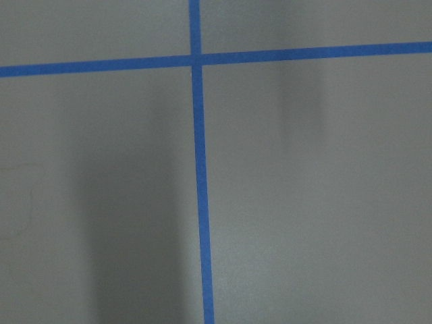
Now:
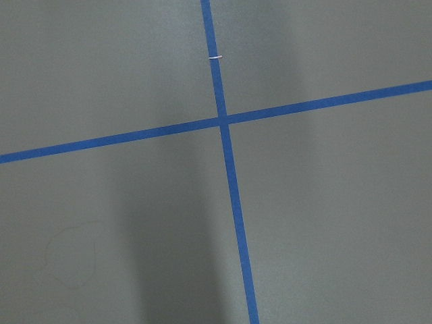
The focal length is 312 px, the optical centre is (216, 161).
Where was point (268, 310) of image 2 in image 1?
[223, 279]
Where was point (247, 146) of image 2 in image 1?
[221, 94]
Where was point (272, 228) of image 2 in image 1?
[238, 191]
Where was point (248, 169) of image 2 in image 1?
[219, 121]
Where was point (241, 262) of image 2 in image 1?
[200, 226]
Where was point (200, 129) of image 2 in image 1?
[167, 68]
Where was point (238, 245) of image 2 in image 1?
[198, 206]
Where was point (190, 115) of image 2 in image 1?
[158, 48]
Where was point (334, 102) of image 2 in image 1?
[328, 54]
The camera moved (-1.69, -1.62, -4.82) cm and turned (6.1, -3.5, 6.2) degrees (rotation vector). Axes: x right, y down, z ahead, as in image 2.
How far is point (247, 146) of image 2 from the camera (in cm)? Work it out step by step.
Match in image 1: (221, 94)
Lens distortion: small
Without the rotation = (221, 94) rotated by (-6.1, 3.5, -6.2) degrees = (234, 127)
Disparity in y = 127 - 146 = -19 px
Pixels from centre = 127 - 161 = -34 px
Depth = (focal length * move down - pixels from centre * move ahead) / disparity = (312 * (-1.62) - (-34) * (-4.82)) / (-19) = (-505.44 - 163.88) / (-19) = -669.32 / (-19) = 35.2 cm
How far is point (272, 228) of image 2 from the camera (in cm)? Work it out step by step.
Match in image 1: (238, 191)
Lens distortion: small
Without the rotation = (238, 191) rotated by (-6.1, 3.5, -6.2) degrees = (263, 222)
Disparity in x = 263 - 272 = -9 px, too small to triangulate
Depth by eye: about 34.1 cm
